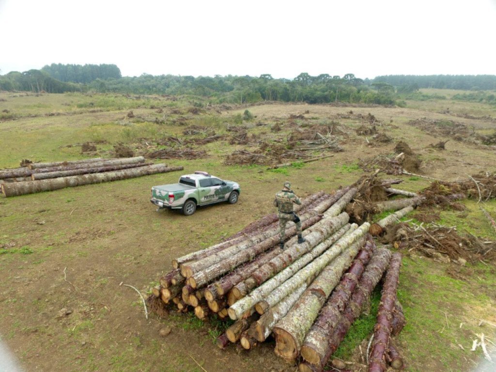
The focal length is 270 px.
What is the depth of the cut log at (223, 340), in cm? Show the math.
Edge pixels: (226, 336), (217, 346)
Actual size ≈ 28.9 cm
Size in the image = √((226 − 217)² + (346 − 336)²) = 13 px
Distance = focal length × actual size / size in the image = 270 × 28.9 / 13 = 600.2 cm
